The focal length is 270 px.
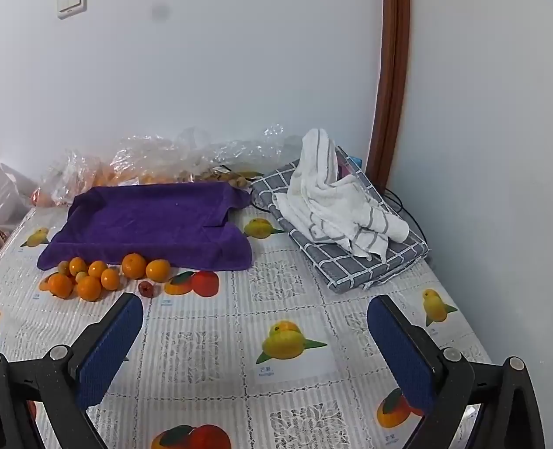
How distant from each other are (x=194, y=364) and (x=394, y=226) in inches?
14.48

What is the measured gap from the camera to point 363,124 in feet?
2.195

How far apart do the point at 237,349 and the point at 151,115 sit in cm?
56.2

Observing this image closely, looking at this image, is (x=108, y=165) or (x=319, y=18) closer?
(x=319, y=18)

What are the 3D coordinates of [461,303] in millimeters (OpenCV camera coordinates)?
(376, 160, 435)

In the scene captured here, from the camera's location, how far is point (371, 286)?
0.392 m

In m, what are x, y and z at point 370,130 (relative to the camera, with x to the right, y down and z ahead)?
(0.261, -0.256, 0.682)

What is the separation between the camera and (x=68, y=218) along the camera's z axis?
0.422m

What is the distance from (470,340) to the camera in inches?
11.99

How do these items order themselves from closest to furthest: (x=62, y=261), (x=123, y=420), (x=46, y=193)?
(x=123, y=420) → (x=62, y=261) → (x=46, y=193)

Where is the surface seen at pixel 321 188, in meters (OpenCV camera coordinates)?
(0.076, -0.060, 0.445)

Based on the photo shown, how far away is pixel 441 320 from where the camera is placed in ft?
1.107

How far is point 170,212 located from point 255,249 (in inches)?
7.86

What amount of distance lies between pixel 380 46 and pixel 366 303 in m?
0.608

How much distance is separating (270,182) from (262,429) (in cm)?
45.3

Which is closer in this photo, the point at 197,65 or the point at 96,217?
the point at 96,217

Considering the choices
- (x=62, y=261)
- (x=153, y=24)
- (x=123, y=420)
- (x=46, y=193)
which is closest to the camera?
(x=123, y=420)

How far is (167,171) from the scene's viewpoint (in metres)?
0.573

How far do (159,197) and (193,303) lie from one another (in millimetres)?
294

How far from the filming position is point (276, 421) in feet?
0.751

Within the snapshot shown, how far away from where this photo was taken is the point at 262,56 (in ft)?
1.756

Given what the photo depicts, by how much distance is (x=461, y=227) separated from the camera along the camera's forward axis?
0.446 meters

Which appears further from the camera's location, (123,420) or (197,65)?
(197,65)
